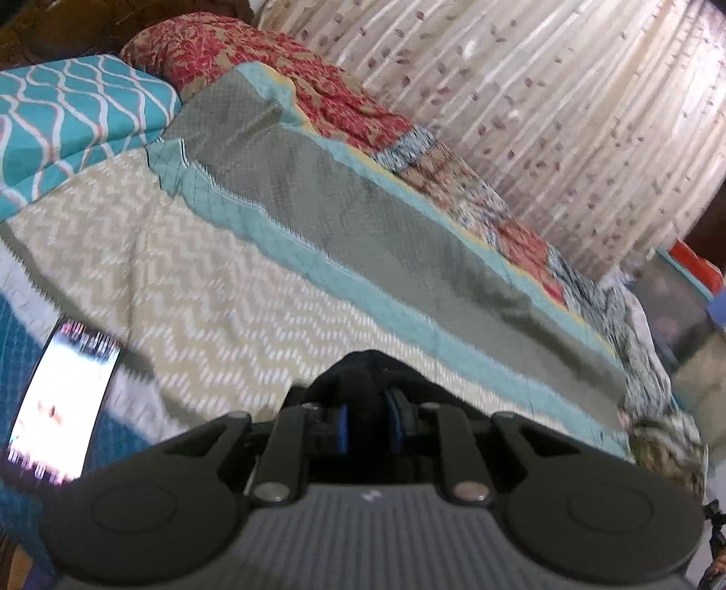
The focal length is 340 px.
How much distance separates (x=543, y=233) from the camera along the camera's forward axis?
4.537 feet

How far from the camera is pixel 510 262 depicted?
31.52 inches

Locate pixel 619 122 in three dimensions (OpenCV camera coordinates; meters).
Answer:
(1.072, -0.813, 0.987)

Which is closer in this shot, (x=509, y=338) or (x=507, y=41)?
(x=509, y=338)

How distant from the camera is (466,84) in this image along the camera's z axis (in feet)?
3.455

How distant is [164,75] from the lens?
18.24 inches

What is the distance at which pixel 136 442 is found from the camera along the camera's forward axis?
19.0 cm

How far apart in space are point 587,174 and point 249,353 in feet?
4.901

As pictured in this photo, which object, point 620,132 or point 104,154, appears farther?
point 620,132

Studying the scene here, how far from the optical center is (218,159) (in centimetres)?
52.3

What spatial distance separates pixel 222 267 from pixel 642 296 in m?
1.658

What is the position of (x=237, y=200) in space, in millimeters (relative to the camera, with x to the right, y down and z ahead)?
(-221, -182, 509)

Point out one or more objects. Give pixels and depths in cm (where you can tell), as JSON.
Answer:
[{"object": "zigzag-patterned cover", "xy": [191, 272], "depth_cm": 35.8}, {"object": "red patterned blanket", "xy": [284, 69]}, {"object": "black pants", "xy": [363, 377]}, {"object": "pleated curtain", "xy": [567, 114], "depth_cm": 103.4}, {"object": "lit phone", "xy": [64, 400]}]

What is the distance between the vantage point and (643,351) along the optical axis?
3.004ft

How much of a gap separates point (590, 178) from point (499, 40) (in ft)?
2.302

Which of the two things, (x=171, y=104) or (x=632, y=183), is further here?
(x=632, y=183)

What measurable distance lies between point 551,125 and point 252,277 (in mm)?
1319

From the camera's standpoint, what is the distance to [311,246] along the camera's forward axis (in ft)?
1.774
